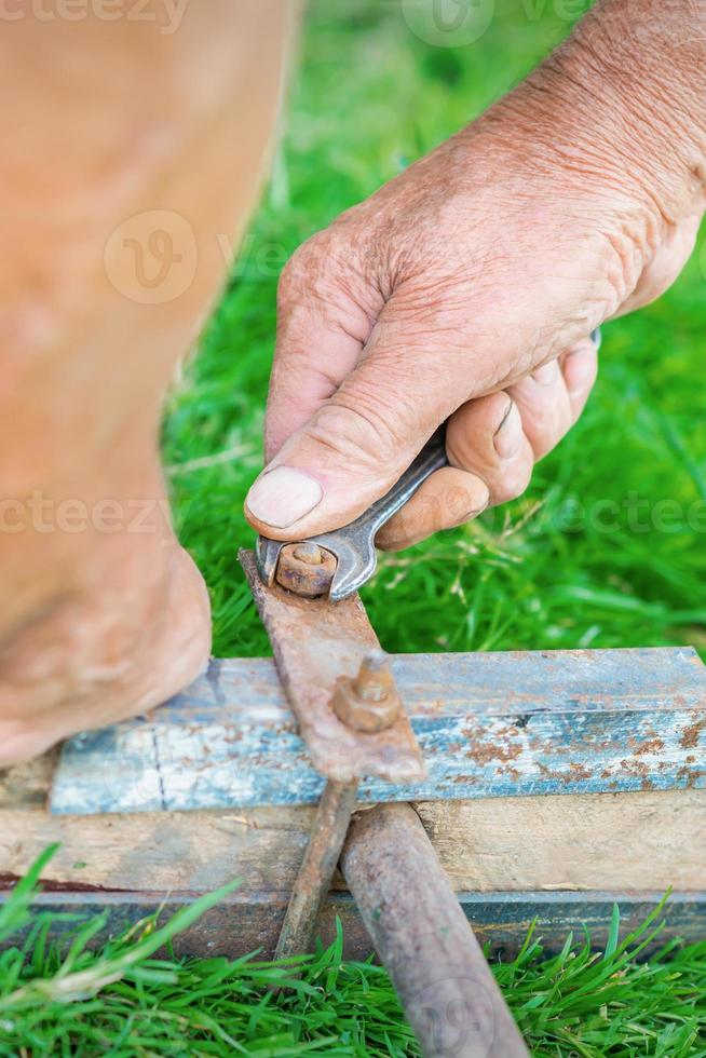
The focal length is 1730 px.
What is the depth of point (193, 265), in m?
0.300
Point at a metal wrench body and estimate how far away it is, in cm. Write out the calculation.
Location: (365, 525)
Opposite edges: (268, 583), (598, 334)
Span in pixels = √((598 - 268)² + (583 - 334)²) = 413 px
True span ≈ 9.8 cm
Depth = focal length · true span / span in pixels = 1730 · 9.8 / 413 = 41.1 cm
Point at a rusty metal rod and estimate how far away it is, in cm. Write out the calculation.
Location: (316, 868)
Opposite edges: (288, 957), (344, 784)
Span in pixels = √((344 - 288)² + (957 - 784)²) = 182 px
True span ≈ 4.0 cm
Depth = focal length · true span / span in pixels = 1730 · 4.0 / 182 = 38.0 cm
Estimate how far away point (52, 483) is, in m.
0.306
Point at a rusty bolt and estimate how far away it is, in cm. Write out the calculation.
Location: (368, 696)
Opposite edges: (356, 730), (383, 653)
Span in pixels = √((383 - 356)² + (730 - 653)²) = 82 px
True span ≈ 1.6 cm
Depth = focal length · true span / span in pixels = 1730 · 1.6 / 82 = 33.8 cm
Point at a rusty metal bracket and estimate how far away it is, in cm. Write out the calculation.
Location: (321, 674)
Opposite edges: (247, 551), (390, 782)
Span in pixels = √((390 - 247)² + (782 - 551)²) = 272 px
True span ≈ 5.8 cm
Depth = focal length · true span / span in pixels = 1730 · 5.8 / 272 = 36.9 cm
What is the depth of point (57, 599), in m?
0.322
